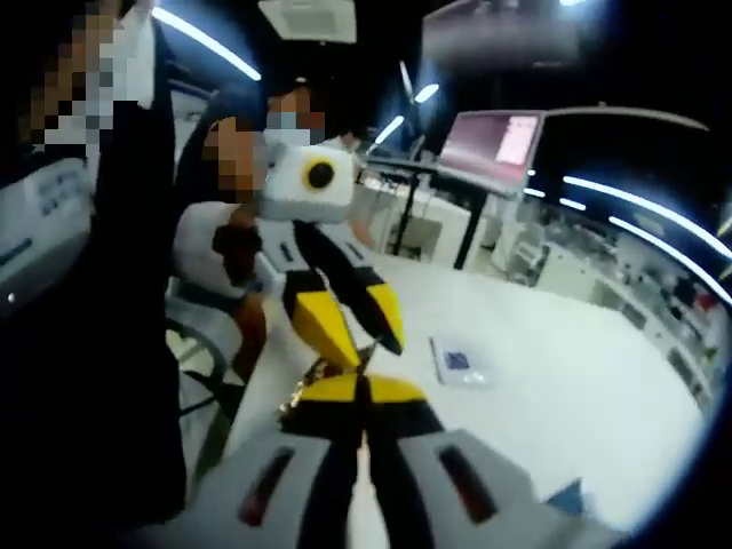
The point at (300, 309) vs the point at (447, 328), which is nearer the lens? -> point at (300, 309)
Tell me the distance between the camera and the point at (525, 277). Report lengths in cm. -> 278.2
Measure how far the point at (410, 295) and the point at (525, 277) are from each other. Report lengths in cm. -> 330.4
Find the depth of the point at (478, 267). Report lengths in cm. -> 308.3
